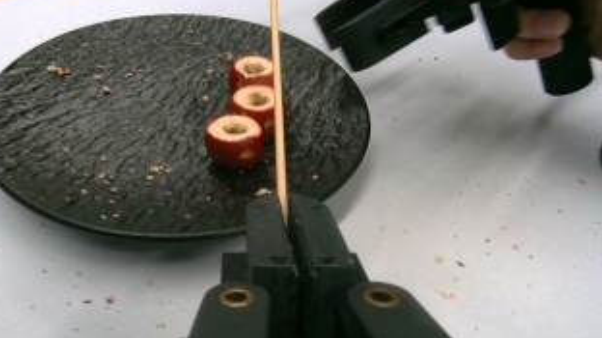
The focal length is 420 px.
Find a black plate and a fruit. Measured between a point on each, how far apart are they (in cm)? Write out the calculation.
Black plate: at (91, 149), depth ≈ 21.3 cm
Fruit: at (234, 136), depth ≈ 20.1 cm
Offset across the image ≈ 7.3 cm
Depth offset = 21.3 - 20.1 = 1.2 cm
Straight-line distance = √(offset across the image² + depth offset²) = √(7.3² + 1.2²) = 7.4 cm
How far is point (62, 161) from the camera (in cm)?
20.2
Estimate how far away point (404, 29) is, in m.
0.197
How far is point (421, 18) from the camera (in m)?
0.194
